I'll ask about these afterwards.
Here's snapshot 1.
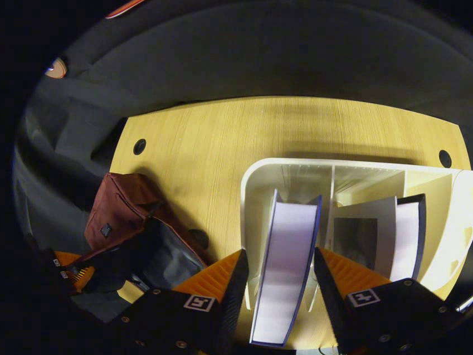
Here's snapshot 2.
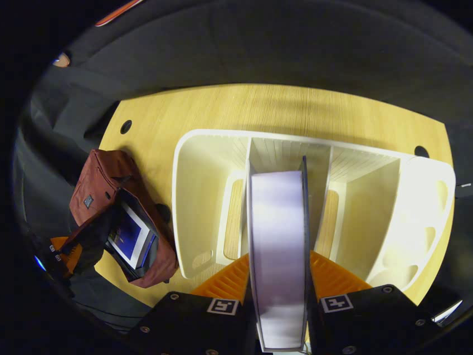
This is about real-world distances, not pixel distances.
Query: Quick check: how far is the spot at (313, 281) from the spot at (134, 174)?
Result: 18.4in
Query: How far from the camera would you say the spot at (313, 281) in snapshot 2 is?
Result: 3.4in
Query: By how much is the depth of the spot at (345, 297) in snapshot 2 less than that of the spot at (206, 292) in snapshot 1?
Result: 1.1in
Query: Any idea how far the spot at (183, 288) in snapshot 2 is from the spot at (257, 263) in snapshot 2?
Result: 15.2in
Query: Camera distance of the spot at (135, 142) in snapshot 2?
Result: 18.4in
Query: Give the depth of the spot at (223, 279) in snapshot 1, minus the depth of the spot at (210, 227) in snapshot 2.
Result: -8.5in
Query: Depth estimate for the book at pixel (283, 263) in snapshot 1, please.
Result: 4.0in
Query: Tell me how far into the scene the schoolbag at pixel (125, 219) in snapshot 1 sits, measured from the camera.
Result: 13.1in
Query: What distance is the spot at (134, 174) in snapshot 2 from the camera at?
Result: 16.6in
